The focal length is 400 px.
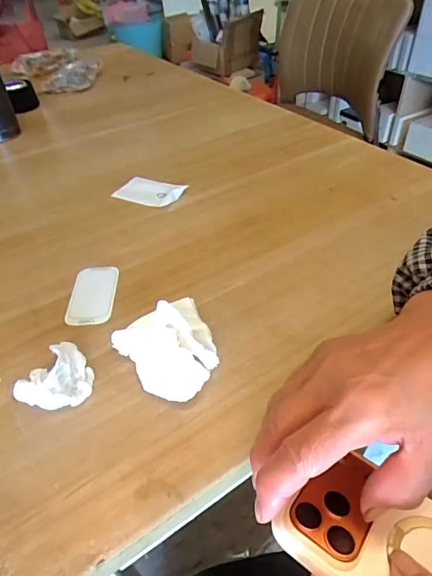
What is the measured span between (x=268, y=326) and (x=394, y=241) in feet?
0.602

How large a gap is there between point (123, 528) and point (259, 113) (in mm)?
671

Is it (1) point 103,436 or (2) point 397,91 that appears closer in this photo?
(1) point 103,436

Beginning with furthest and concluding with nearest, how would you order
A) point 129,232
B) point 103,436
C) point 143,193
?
1. point 143,193
2. point 129,232
3. point 103,436

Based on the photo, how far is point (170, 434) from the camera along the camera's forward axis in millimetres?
276

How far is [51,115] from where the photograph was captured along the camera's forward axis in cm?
80.3

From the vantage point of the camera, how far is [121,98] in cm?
85.6

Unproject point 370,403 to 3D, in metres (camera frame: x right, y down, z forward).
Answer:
(0.070, 0.052, 0.179)

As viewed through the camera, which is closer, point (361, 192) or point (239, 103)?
point (361, 192)

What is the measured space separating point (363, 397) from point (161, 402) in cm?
15.8

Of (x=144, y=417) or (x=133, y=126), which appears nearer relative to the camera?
(x=144, y=417)

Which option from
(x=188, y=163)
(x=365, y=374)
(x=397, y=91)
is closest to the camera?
(x=365, y=374)

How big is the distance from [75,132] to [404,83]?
1190 mm

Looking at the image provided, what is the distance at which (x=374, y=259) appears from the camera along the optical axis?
0.399 m

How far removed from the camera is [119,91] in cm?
89.8

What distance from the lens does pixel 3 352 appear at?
34.1cm

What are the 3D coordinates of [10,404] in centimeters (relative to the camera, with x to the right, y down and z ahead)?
(-15.4, 8.7, 29.7)

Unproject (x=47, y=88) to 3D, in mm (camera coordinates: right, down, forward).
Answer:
(-370, -437, 870)

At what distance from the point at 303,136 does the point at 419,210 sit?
0.247 m

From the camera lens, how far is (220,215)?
0.478 m

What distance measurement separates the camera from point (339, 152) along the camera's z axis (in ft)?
1.897

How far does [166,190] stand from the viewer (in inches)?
20.54

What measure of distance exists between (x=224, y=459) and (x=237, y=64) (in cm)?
219.5
